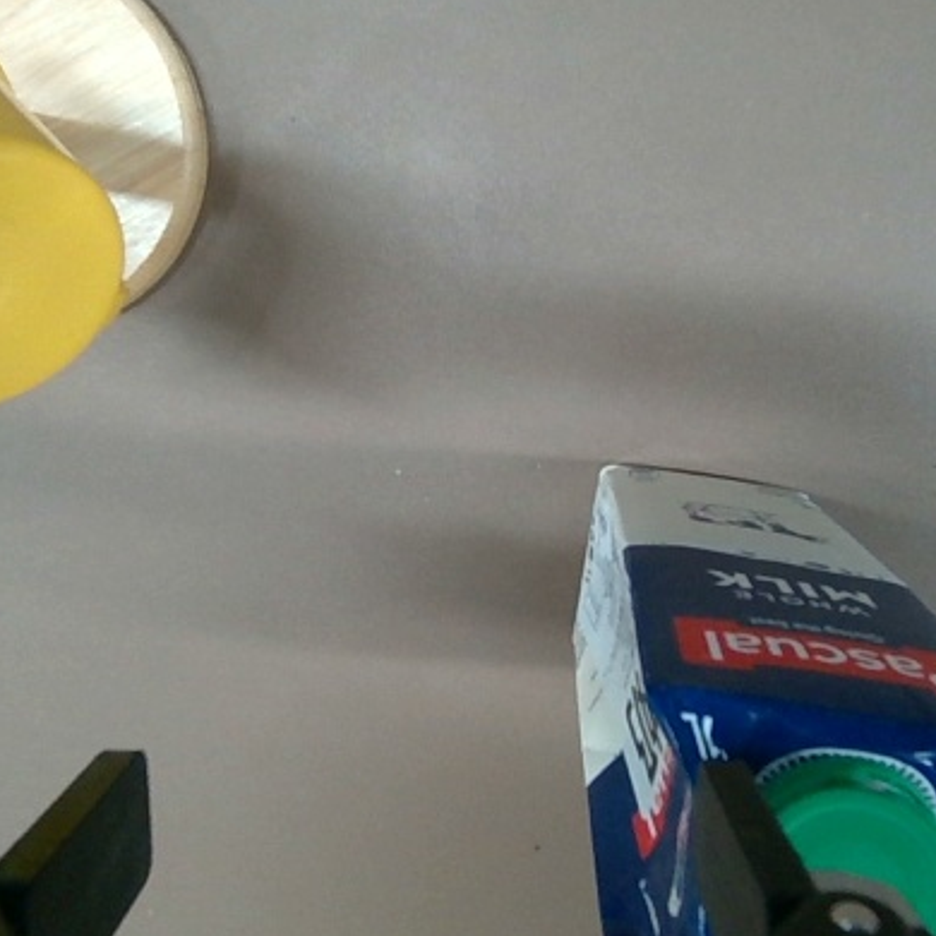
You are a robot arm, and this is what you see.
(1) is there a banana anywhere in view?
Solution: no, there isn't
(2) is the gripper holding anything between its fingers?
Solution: no, nothing between its fingers
(3) From this vantage point, how far off is the milk seen at column 800, row 639?
Solution: Around 18.0 cm.
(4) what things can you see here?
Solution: a milk carton with a green cap, a yellow object by a round wooden piece, and two dark gripper fingers over a greyish surface.
